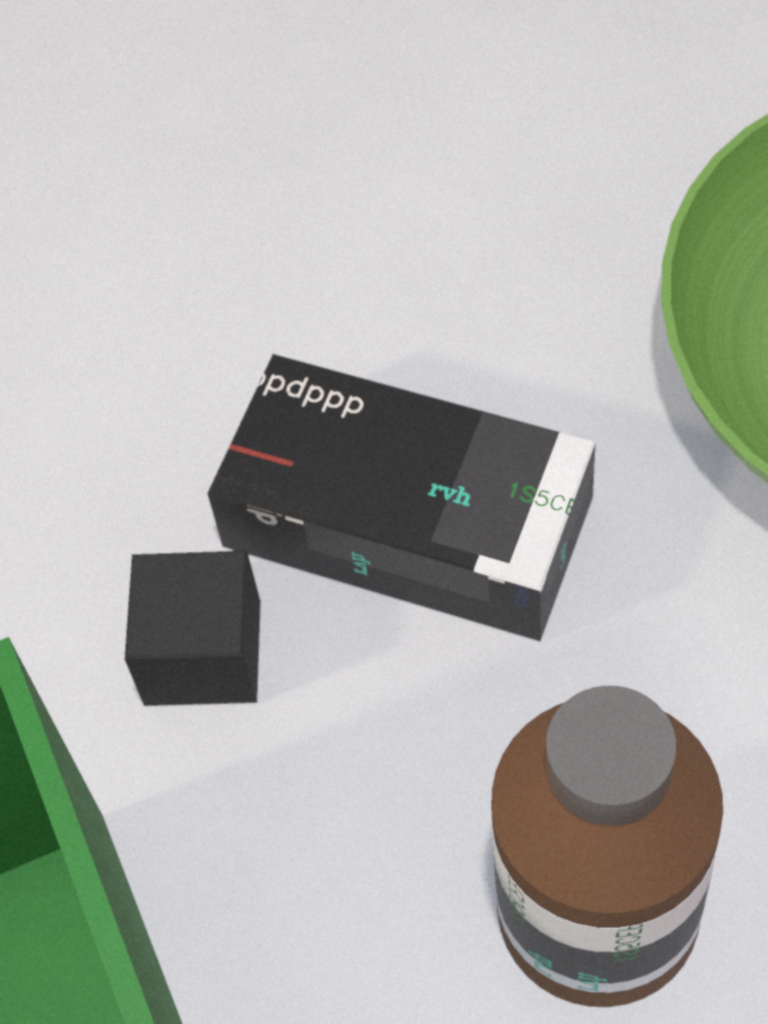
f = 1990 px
Query: Would you say the cube at (193, 628) is behind the bottle at (603, 846), depth-wise, from the camera's view?
Result: Yes
Query: So how far away from us is the point at (603, 510) in this picture? Measure in millimeters. Roughly is fine.
Result: Approx. 627 millimetres
Query: Quick one: the point at (583, 511) nearer the lens than the point at (543, 842)?
Result: No
